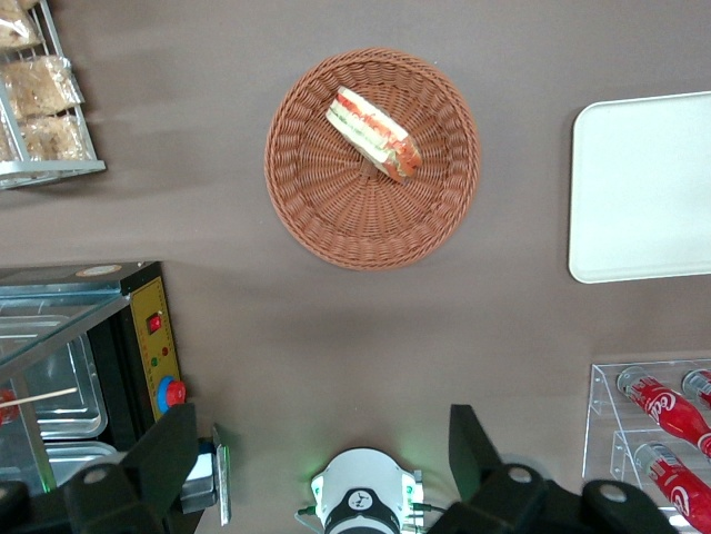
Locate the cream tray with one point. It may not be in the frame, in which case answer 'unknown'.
(644, 188)

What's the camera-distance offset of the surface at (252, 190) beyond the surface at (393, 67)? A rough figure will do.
9cm

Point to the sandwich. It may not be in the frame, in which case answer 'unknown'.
(376, 134)

